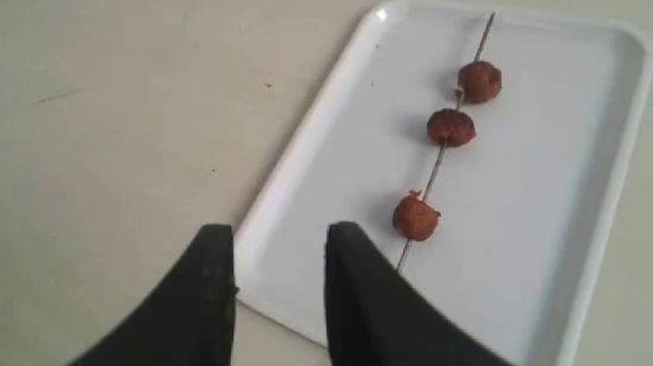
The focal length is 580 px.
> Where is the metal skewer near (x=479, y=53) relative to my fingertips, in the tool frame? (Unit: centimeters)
right: 14.3 / down: 3.4 / forward: 28.7
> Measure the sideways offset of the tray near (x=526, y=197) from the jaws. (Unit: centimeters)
right: 14.5
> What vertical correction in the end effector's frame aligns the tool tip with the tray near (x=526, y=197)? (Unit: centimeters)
down: 9.3
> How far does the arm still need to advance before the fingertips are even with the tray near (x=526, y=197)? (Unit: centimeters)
19.2
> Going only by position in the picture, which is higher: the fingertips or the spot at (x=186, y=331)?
the fingertips
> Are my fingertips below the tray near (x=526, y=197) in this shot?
yes
